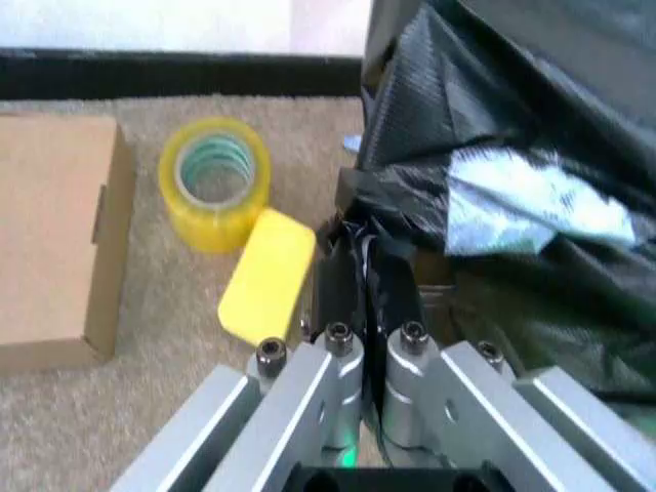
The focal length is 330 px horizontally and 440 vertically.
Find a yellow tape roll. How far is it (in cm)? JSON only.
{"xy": [212, 226], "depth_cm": 35.2}
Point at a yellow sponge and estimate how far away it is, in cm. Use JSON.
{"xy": [256, 306], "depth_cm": 33.5}
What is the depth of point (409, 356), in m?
0.09
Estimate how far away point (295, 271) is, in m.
0.36
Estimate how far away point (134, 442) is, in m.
0.30
